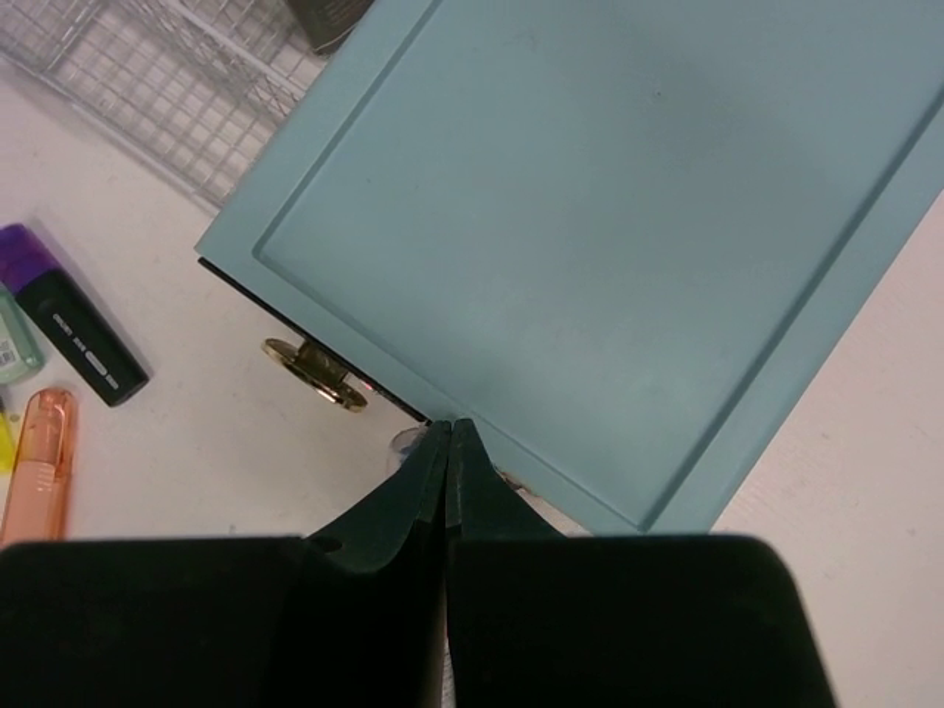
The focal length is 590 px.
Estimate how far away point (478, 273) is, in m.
0.163
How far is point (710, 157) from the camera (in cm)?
16.4
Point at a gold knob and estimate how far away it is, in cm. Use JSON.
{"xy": [310, 362], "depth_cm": 18.7}
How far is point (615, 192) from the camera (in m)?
0.164
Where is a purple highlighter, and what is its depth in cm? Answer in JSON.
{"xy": [44, 291], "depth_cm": 29.2}
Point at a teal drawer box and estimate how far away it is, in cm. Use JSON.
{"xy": [595, 227], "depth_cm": 16.3}
